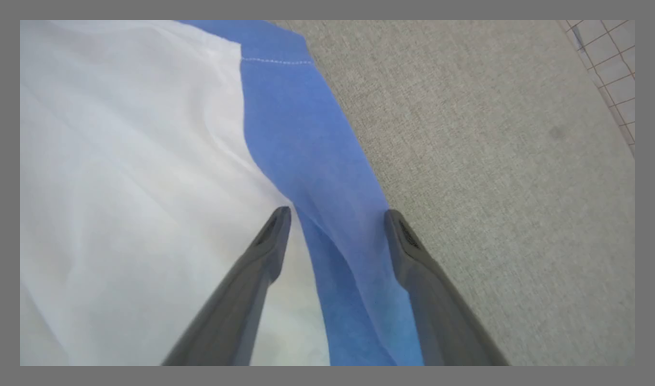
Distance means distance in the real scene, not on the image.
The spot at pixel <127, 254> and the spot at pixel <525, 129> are 21.7 cm apart.
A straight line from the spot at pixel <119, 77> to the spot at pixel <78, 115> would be 2.7 cm long.
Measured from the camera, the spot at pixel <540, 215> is 12.9 cm away.
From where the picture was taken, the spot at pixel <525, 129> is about 13.3 cm away.
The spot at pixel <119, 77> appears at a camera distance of 11.4 cm.
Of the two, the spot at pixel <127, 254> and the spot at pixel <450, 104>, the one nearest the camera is the spot at pixel <127, 254>.
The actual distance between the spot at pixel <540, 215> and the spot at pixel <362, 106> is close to 11.6 cm.
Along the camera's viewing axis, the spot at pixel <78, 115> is 11.2 cm out.
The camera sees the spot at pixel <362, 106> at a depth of 12.3 cm.
